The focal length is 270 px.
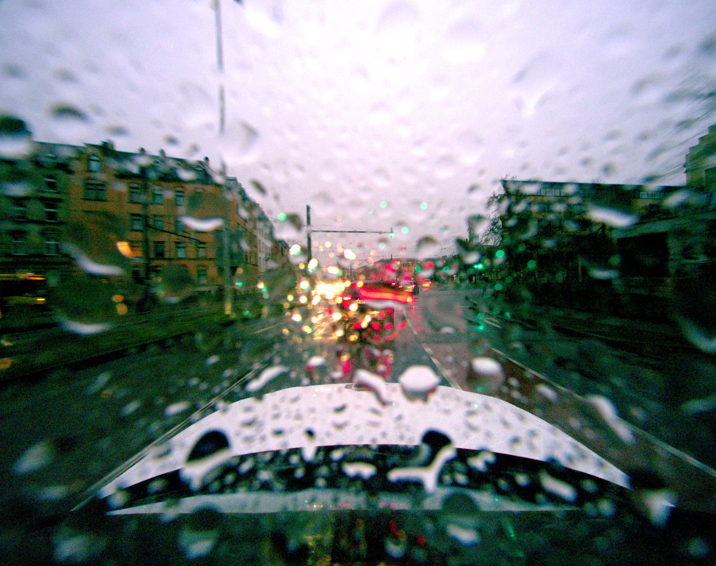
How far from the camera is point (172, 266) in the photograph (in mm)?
34388

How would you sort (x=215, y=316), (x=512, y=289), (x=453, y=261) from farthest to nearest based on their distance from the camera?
(x=453, y=261)
(x=512, y=289)
(x=215, y=316)

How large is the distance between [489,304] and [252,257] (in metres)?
43.4

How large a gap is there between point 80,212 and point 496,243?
1809 inches

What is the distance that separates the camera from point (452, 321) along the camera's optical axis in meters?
10.0

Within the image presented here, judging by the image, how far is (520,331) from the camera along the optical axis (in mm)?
7928

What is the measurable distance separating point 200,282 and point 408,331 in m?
36.1

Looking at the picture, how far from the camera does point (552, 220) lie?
84.3 feet

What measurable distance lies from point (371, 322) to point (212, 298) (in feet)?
113

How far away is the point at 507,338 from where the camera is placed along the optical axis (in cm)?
700

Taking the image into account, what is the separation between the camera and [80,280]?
103ft

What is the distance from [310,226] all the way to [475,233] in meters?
15.1

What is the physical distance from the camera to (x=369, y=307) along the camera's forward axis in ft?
25.5

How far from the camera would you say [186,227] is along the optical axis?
34951mm

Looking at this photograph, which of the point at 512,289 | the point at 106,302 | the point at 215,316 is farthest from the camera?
the point at 106,302

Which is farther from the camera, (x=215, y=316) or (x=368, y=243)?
(x=215, y=316)

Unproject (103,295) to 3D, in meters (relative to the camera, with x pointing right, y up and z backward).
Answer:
(-30.94, -1.65, -31.98)

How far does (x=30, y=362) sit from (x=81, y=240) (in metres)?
38.6

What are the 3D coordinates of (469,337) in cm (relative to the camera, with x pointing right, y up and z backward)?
(285, -148, -719)

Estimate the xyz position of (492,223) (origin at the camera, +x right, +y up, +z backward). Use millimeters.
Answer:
(10805, 4790, -22290)

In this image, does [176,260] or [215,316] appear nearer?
[215,316]

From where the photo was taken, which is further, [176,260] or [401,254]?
[176,260]

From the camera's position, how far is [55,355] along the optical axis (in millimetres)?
5121
